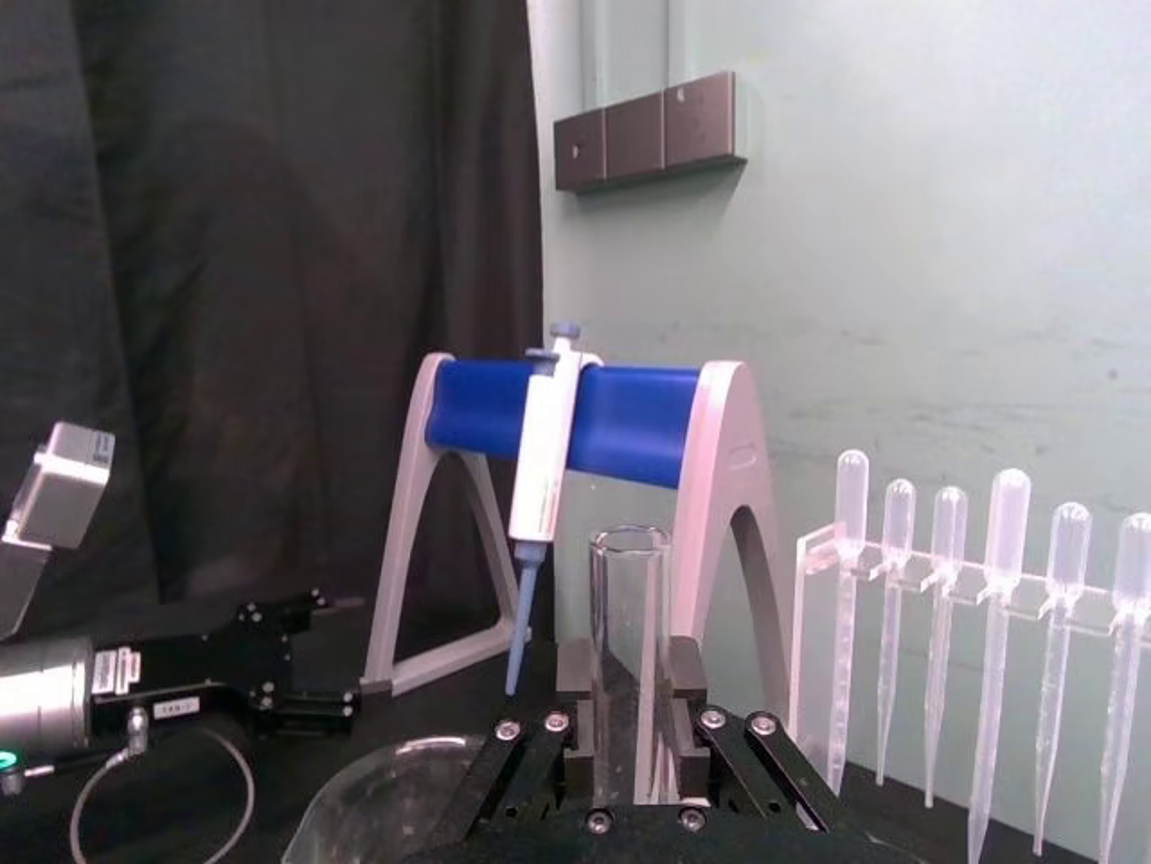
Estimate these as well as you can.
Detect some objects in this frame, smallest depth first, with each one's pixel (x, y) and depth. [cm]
- clear plastic transfer pipette: [1070, 522], 28.6 cm
- clear glass bowl: [382, 807], 29.8 cm
- clear plastic transfer pipette: [1009, 492], 29.9 cm
- clear plastic transfer pipette: [950, 504], 31.9 cm
- clear plastic transfer pipette: [900, 497], 33.6 cm
- clear plastic transfer pipette: [851, 467], 34.9 cm
- clear acrylic pipette rack: [826, 584], 36.1 cm
- white and blue micropipette: [553, 387], 44.0 cm
- black curtain: [236, 236], 77.2 cm

